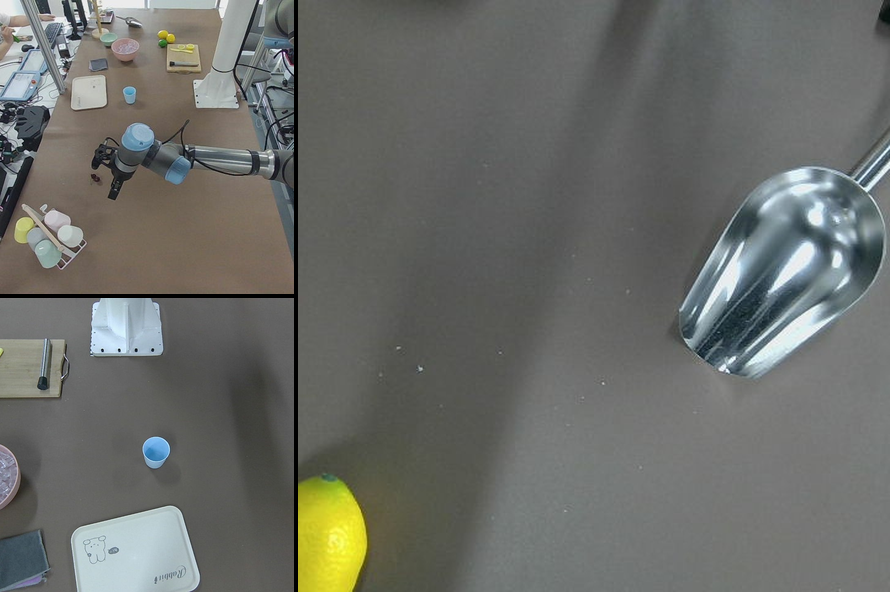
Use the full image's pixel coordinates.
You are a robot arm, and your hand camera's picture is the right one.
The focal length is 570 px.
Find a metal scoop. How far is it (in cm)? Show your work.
Location: (783, 271)
Opposite edges: (789, 169), (876, 274)
Size in pixels = sqrt((876 - 789)^2 + (274 - 169)^2) = 136 px
Real size ≈ 8.7 cm
Depth = focal length * real size / size in pixels = 570 * 8.7 / 136 = 36.5 cm
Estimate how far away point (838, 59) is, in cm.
40.8
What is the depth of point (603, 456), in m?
0.379
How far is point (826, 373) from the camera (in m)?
0.398
